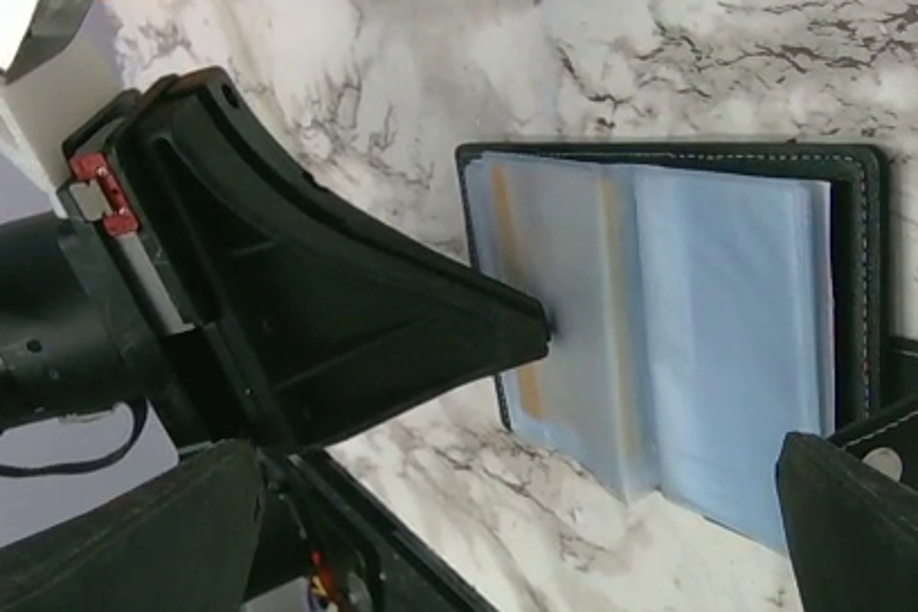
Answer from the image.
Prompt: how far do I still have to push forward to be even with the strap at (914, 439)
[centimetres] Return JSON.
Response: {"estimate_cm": 0.8}

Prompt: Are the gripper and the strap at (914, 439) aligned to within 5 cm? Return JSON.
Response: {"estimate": false}

